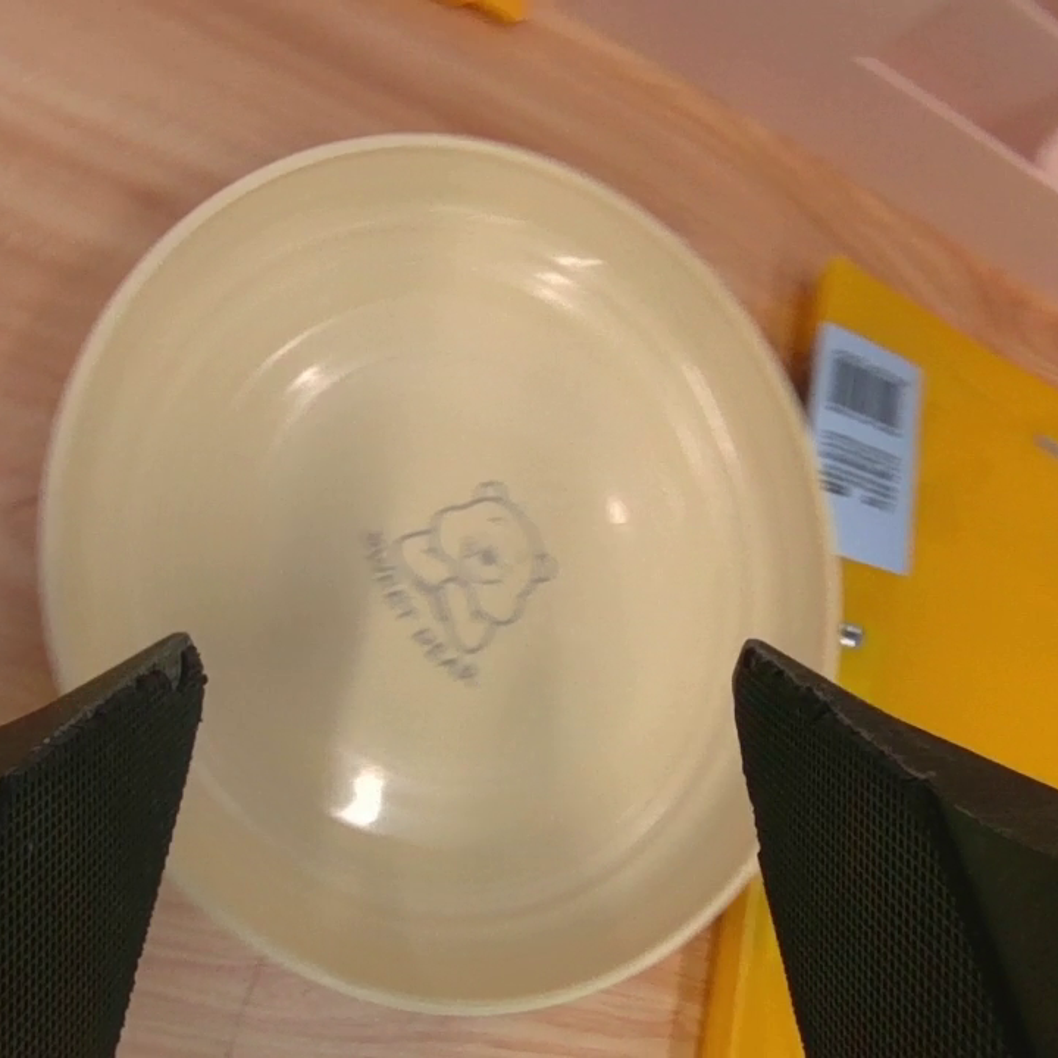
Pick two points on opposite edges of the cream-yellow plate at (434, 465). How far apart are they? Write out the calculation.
Real size ≈ 19.6 cm
Edges: (276, 958), (590, 181)
Apparent size = √((590 − 276)² + (958 − 181)²) = 838 px
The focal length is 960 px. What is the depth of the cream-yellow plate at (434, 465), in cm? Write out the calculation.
Depth = focal length × real size ÷ apparent size = 960 × 19.6 ÷ 838 = 22.5 cm
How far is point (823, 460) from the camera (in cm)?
28.3
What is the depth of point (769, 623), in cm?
26.5
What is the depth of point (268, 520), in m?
0.225
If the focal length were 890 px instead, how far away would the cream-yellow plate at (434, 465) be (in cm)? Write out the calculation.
Depth = focal length × real size ÷ apparent size = 890 × 19.6 ÷ 838 = 20.8 cm
